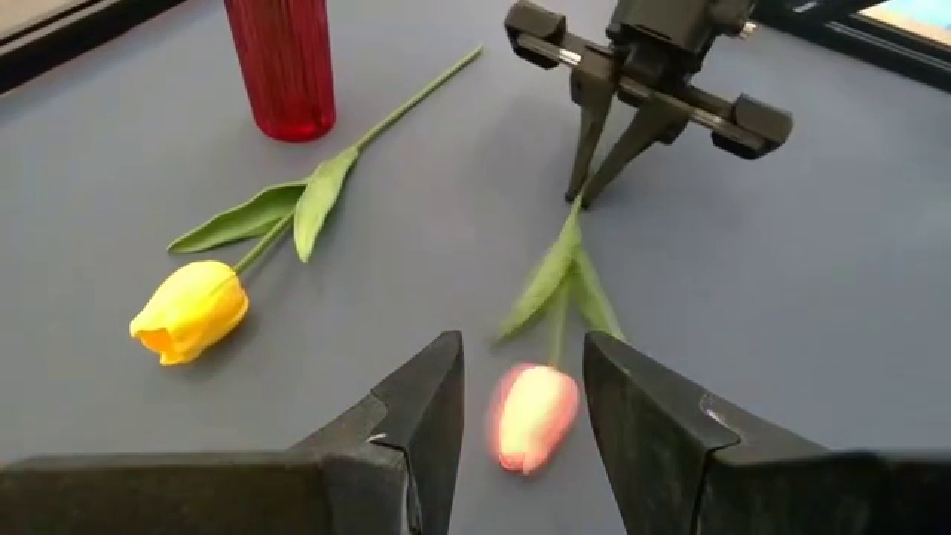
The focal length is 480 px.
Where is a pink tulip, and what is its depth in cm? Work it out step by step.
Position in the image: (537, 394)
Opposite edges: (503, 467), (553, 368)
Span in pixels = √((553 − 503)² + (467 − 368)²) = 111 px
Actual span ≈ 5.0 cm
Distance from the camera = focal length × actual span ÷ span in pixels = 480 × 5.0 ÷ 111 = 21.6 cm
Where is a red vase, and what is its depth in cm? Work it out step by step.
Position in the image: (278, 27)
Opposite edges: (242, 72), (331, 64)
Span in pixels = √((331 − 242)² + (72 − 64)²) = 89 px
Actual span ≈ 5.0 cm
Distance from the camera = focal length × actual span ÷ span in pixels = 480 × 5.0 ÷ 89 = 27.0 cm
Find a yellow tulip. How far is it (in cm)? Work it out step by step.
Position in the image: (196, 306)
Opposite edges: (162, 283), (219, 339)
Span in pixels = √((219 − 162)² + (339 − 283)²) = 80 px
Actual span ≈ 3.4 cm
Distance from the camera = focal length × actual span ÷ span in pixels = 480 × 3.4 ÷ 80 = 20.4 cm
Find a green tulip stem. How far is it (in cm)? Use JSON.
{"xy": [467, 60], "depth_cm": 39.2}
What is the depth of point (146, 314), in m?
0.197
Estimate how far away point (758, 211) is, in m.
0.351
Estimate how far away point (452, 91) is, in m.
0.368
